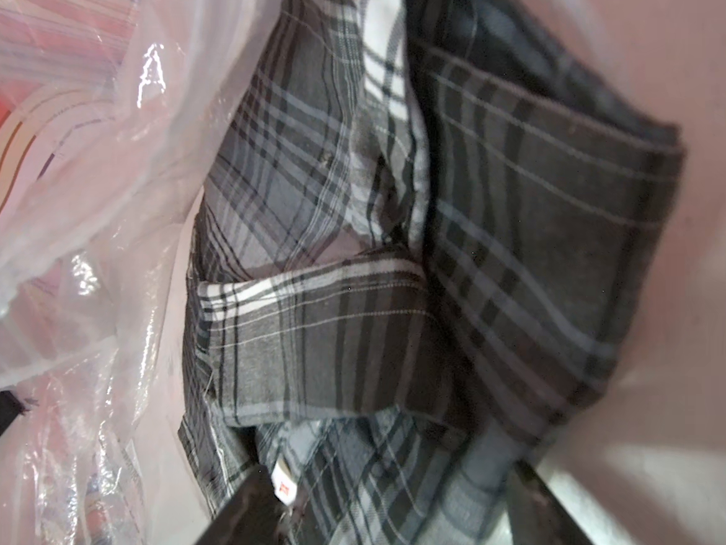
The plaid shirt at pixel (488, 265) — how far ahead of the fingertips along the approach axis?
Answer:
Around 1.2 inches.
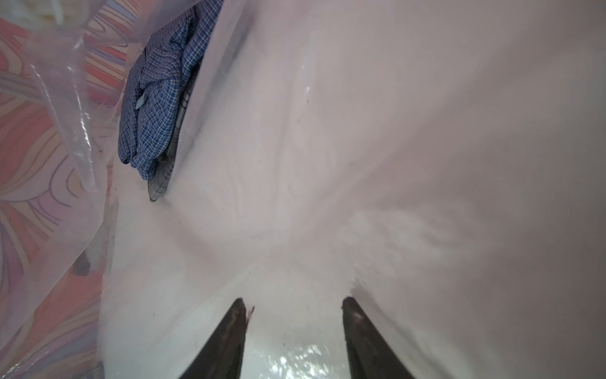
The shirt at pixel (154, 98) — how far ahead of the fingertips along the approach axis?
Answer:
Around 10.5 inches.
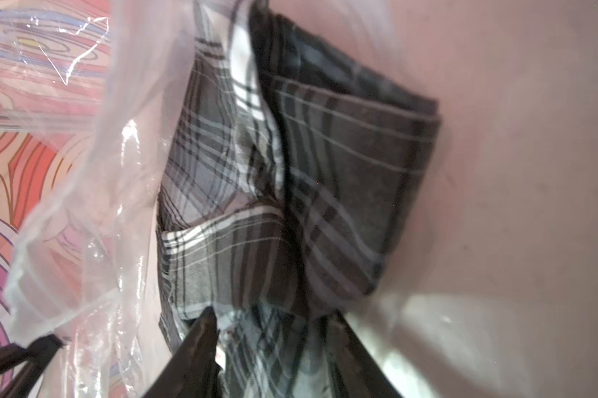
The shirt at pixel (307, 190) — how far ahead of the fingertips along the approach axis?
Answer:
Around 0.8 inches.
